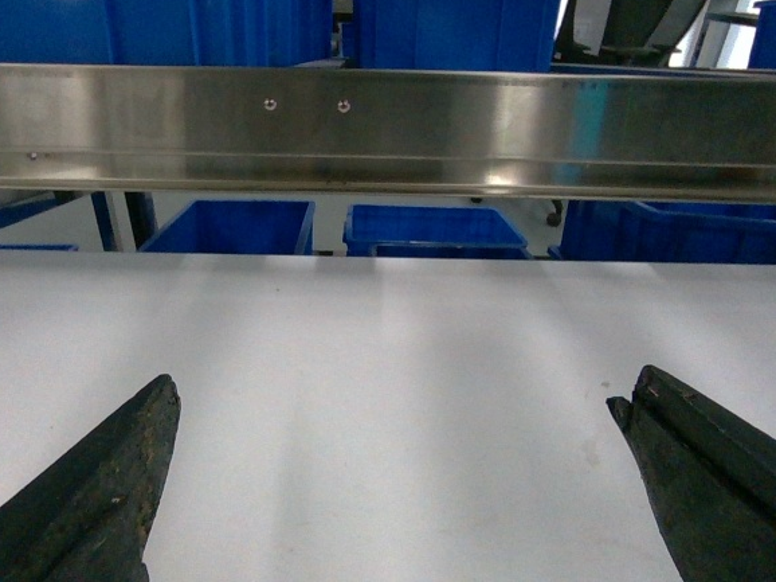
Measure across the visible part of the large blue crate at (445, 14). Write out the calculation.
True span ~ 31.8 cm
Opposite edges: (355, 14), (557, 14)
Span in pixels = 557 - 355 = 202 px
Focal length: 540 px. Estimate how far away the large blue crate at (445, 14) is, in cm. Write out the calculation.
Distance = focal length * true span / span in pixels = 540 * 31.8 / 202 = 85.0 cm
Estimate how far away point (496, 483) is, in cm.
31.5
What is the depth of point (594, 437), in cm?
34.6
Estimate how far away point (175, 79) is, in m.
0.409
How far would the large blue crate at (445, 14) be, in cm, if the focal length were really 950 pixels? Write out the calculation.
Distance = focal length * true span / span in pixels = 950 * 31.8 / 202 = 149.6 cm
